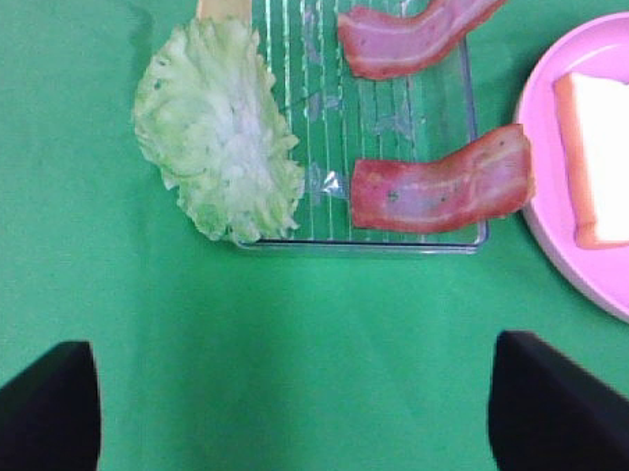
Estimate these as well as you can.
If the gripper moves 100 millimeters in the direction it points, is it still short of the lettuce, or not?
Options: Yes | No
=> Yes
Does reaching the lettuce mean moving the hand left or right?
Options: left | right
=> left
